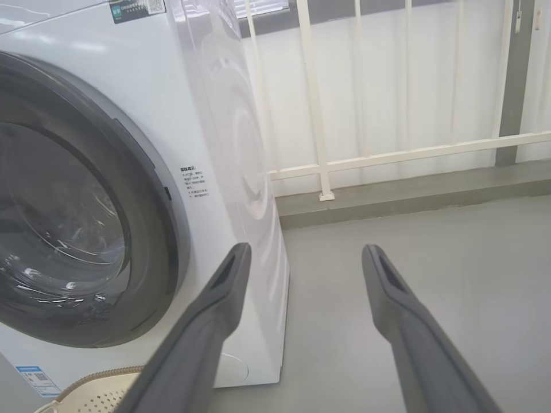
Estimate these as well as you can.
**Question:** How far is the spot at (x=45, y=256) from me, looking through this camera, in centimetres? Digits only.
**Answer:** 51.3

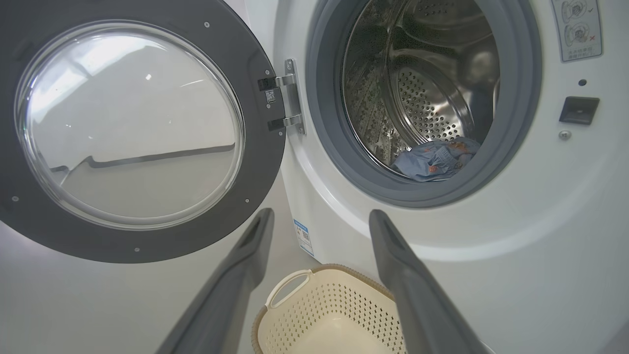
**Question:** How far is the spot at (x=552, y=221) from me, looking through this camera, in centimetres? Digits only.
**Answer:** 22.7

